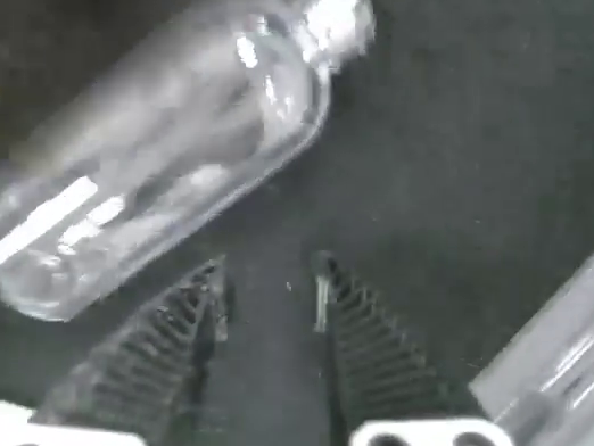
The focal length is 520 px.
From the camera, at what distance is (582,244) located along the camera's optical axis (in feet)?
0.57

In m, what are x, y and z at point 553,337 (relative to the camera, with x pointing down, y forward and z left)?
(0.035, 0.164, -0.079)

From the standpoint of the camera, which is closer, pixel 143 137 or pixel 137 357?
pixel 137 357

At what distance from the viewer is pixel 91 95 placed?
0.15 metres

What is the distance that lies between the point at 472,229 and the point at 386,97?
5.1 cm

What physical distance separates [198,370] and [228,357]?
0.06 metres

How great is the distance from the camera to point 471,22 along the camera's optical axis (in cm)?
15.5

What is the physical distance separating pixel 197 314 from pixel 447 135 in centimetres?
9.6

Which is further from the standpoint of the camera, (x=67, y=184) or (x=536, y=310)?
(x=536, y=310)

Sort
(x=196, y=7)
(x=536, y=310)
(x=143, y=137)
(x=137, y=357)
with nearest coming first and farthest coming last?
(x=137, y=357) < (x=143, y=137) < (x=196, y=7) < (x=536, y=310)

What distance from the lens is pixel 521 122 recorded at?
0.16 m

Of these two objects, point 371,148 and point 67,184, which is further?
point 371,148

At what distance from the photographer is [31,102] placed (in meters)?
0.15

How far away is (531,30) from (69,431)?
159mm

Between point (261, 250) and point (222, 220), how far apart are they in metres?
0.02

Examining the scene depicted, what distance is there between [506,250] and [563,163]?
33 mm

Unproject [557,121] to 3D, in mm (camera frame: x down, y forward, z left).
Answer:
(-32, 164, -81)

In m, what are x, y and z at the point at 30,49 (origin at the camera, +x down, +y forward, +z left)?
(-0.050, 0.145, 0.077)

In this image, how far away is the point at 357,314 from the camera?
4.32 inches

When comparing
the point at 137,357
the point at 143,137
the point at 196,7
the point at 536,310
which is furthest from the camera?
the point at 536,310

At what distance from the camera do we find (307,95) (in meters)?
0.13

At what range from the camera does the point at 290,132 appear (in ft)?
0.43

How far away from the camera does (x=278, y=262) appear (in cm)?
16.6
